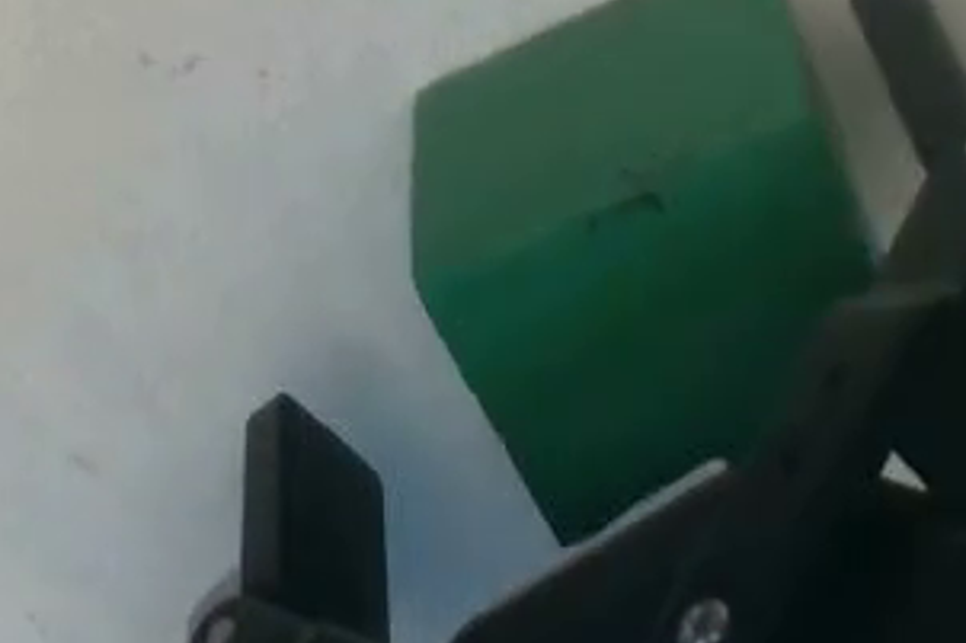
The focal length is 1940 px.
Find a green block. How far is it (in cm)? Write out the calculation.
Position in the image: (644, 231)
Opposite edges: (442, 339), (840, 157)
Apparent size = √((840 - 442)² + (339 - 157)²) = 438 px
True size ≈ 5.0 cm
Distance = focal length · true size / apparent size = 1940 · 5.0 / 438 = 22.1 cm
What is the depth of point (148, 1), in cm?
26.3
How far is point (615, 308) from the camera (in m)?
0.229
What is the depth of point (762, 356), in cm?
23.2
